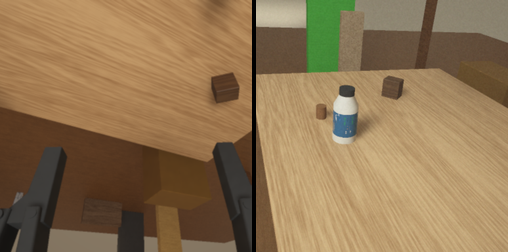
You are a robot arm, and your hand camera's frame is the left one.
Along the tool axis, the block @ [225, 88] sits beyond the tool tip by 26.8cm.
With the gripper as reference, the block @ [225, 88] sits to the right.
